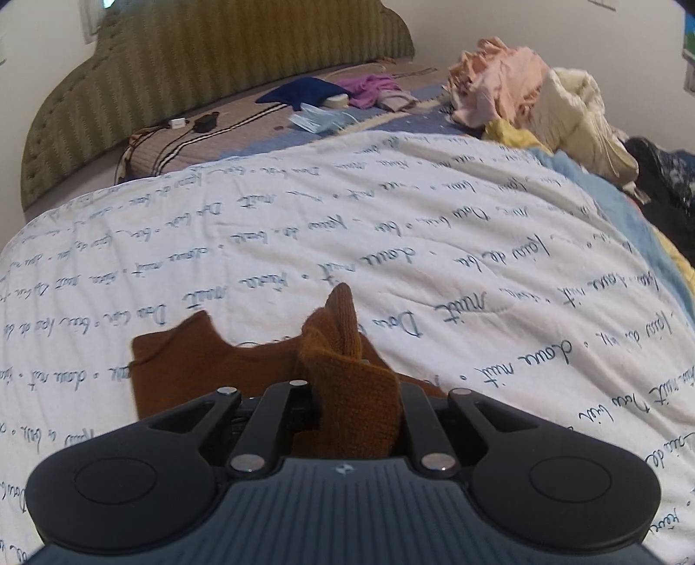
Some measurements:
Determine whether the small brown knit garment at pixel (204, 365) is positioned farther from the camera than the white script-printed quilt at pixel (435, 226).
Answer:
nope
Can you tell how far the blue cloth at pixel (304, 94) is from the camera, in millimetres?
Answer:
That's 803 millimetres.
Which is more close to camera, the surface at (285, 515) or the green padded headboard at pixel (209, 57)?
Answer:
The surface at (285, 515), it seems.
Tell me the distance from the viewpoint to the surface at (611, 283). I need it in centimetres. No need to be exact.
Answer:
I'd estimate 25 centimetres.
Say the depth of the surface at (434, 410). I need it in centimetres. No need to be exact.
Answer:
9 centimetres, roughly.
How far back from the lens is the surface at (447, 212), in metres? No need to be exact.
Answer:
0.34 metres.
